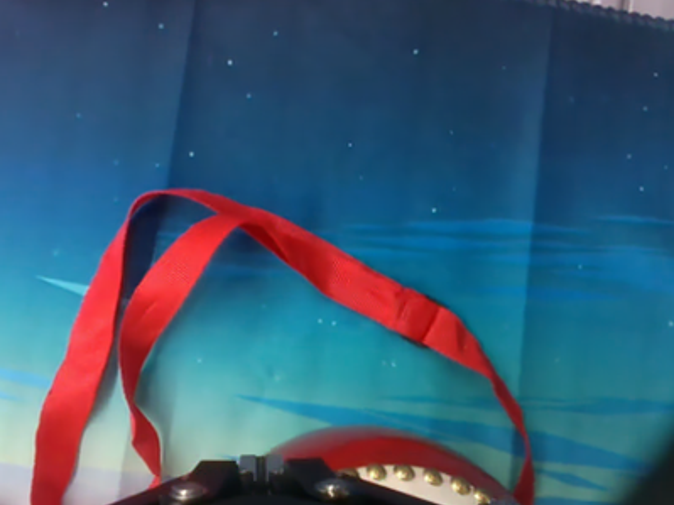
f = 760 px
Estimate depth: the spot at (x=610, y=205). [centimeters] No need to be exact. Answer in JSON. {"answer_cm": 48}
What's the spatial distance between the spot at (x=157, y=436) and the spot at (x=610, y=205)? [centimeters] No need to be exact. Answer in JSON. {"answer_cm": 30}
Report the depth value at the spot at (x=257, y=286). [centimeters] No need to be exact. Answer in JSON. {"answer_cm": 44}
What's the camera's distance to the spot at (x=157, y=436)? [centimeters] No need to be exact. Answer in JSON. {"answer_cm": 42}
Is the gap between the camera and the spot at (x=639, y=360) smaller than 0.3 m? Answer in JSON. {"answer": false}
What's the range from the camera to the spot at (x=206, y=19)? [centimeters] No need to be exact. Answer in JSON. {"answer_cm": 44}
